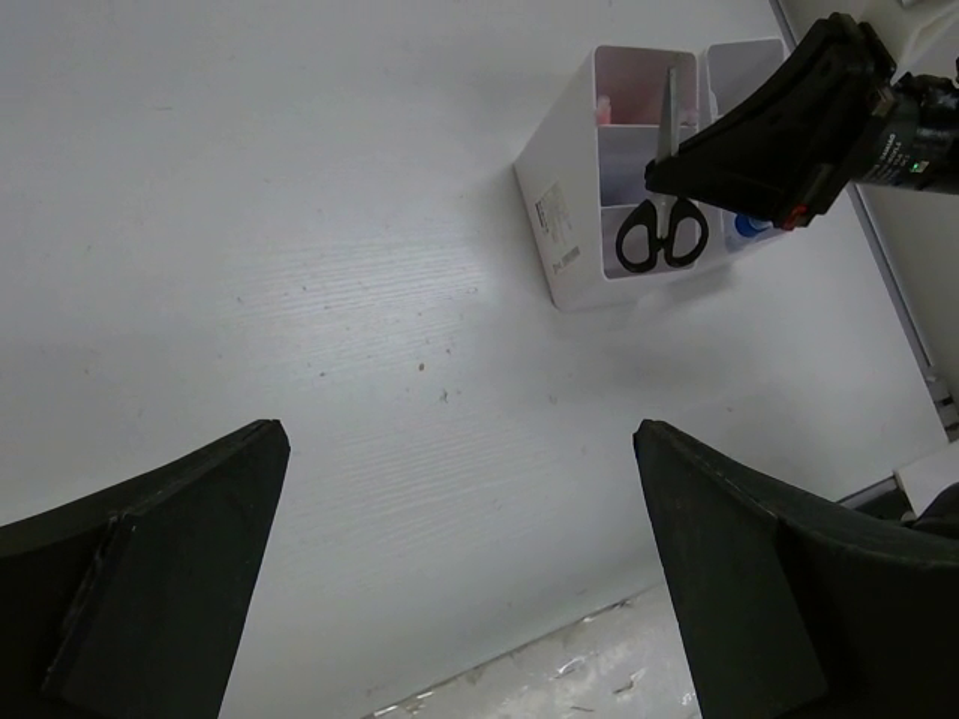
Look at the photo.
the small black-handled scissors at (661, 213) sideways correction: right by 12.7 cm
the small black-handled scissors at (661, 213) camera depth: 39.6 cm
